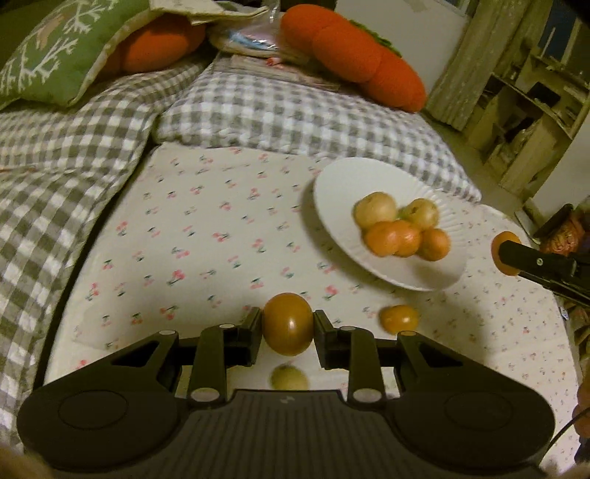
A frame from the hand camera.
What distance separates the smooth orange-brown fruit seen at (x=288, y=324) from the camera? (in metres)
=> 0.136m
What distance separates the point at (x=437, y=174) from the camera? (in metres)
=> 0.433m
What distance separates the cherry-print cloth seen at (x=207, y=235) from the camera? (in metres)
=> 0.280m
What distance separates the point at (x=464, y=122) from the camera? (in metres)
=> 1.793m
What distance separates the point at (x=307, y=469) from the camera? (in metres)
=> 0.038m
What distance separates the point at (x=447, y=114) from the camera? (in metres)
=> 1.793m
